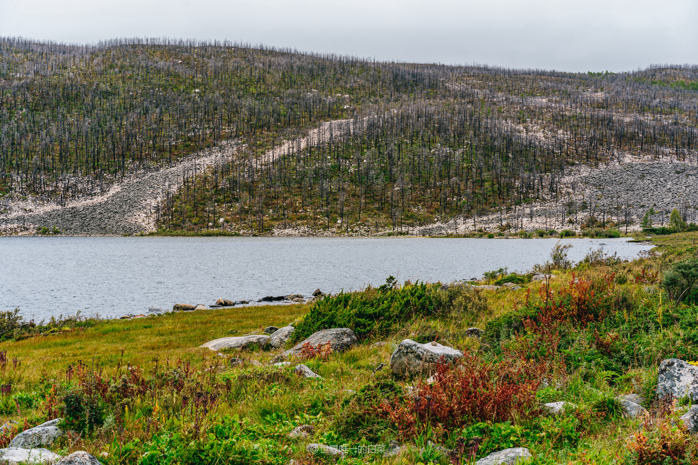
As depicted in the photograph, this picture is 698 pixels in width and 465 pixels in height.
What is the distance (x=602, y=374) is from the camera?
6.96 m

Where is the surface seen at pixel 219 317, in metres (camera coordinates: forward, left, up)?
(22.28, 7.62, -4.99)

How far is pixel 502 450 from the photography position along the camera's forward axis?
4871mm

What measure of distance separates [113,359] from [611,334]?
14.4 metres

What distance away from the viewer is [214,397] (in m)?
6.21

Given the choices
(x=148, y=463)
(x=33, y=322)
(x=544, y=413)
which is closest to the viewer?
(x=148, y=463)

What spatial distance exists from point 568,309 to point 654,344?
2.48 m

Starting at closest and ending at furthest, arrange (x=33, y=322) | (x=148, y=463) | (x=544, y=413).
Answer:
(x=148, y=463) → (x=544, y=413) → (x=33, y=322)

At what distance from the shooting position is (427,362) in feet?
25.1

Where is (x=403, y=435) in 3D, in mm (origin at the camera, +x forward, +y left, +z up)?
(5348, -774, -2876)

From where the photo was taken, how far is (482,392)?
5738 mm

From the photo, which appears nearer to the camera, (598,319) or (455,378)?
(455,378)

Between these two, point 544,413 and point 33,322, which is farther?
point 33,322

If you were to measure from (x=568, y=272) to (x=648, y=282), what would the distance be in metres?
8.42

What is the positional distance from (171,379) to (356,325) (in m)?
6.77

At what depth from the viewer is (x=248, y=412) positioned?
620 cm

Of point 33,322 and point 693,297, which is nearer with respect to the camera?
point 693,297

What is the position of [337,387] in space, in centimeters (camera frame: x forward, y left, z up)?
(714, 22, -292)

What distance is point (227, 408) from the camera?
6.34 meters

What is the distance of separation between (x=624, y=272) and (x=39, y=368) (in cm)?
2113

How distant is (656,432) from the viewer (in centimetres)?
423

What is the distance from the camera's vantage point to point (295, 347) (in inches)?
456

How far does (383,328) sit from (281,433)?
25.2ft
